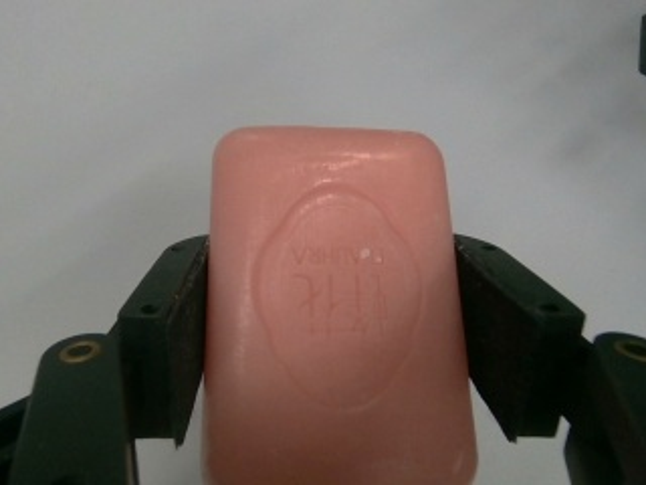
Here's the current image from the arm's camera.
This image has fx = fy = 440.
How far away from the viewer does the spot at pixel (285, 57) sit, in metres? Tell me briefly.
The spot at pixel (285, 57) has a depth from the camera of 0.20 metres.
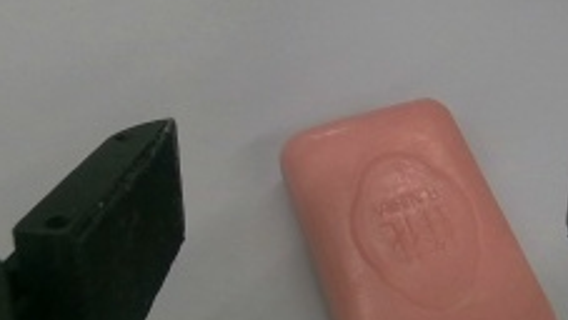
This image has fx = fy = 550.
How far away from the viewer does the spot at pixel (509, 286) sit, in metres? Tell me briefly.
The spot at pixel (509, 286) has a depth from the camera of 0.13 metres.
